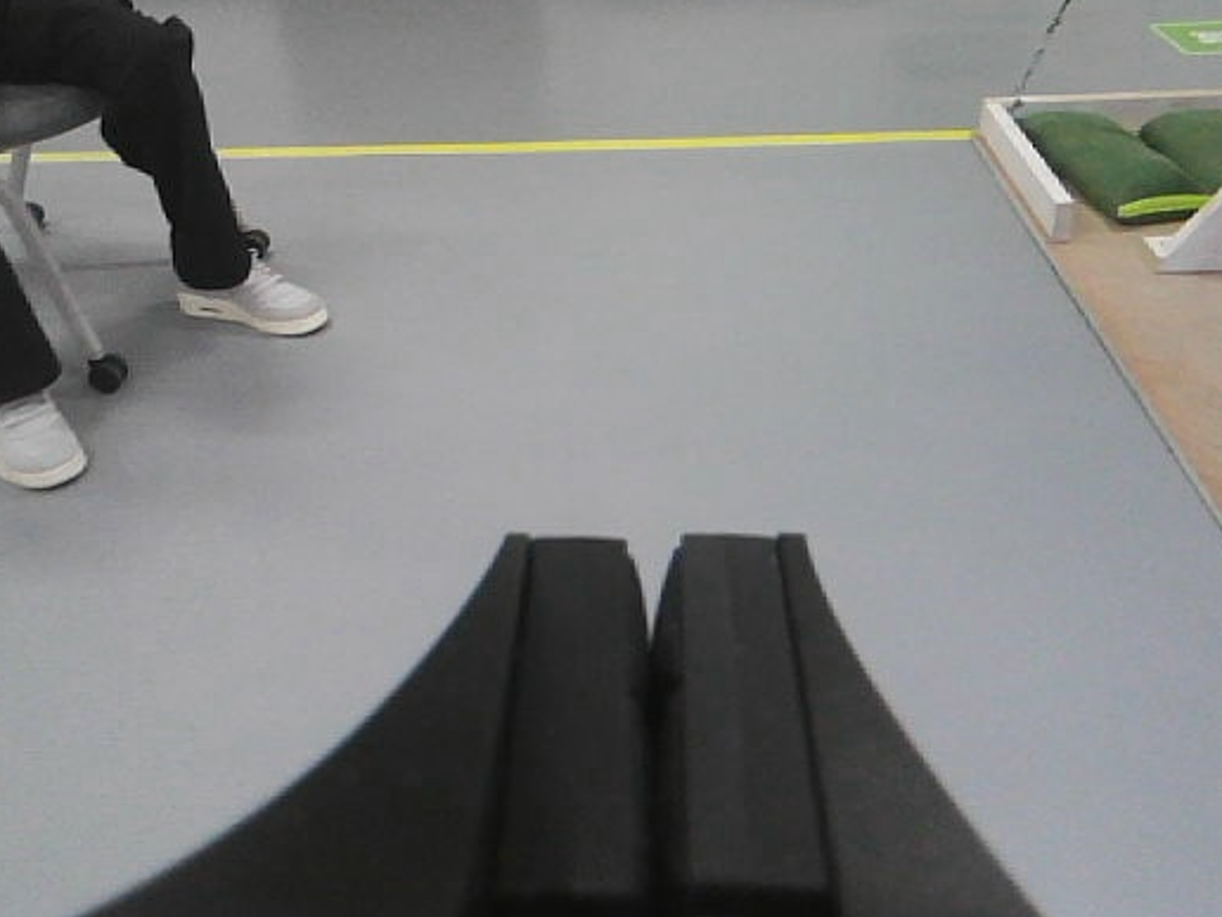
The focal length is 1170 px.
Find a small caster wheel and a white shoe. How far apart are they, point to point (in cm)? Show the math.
Small caster wheel: at (105, 370), depth ~ 177.2 cm
White shoe: at (31, 446), depth ~ 158.7 cm
Gap in the image plane ~ 9.4 cm
Depth gap = 177.2 - 158.7 = 18.5 cm
Straight-line distance = sqrt(gap in the image plane**2 + depth gap**2) = sqrt(9.4**2 + 18.5**2) = 20.8 cm
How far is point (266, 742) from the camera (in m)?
1.211
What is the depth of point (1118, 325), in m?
1.843
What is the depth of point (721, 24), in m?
3.324
